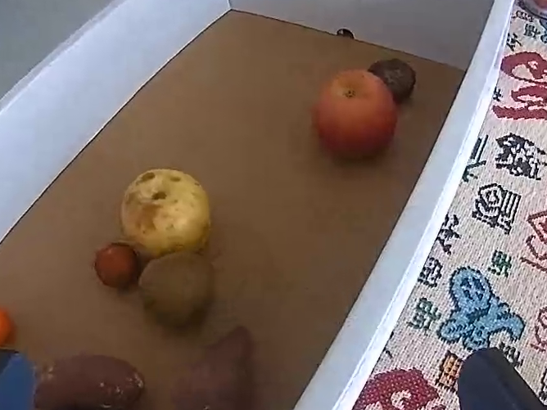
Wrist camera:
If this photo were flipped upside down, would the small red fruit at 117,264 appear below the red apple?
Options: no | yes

no

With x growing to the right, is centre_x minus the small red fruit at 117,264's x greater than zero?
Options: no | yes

yes

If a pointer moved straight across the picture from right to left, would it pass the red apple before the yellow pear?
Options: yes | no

yes

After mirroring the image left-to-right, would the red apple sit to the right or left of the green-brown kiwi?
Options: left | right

left

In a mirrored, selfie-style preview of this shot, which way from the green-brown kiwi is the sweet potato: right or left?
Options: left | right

right

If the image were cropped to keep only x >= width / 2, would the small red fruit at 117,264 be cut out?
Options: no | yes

yes

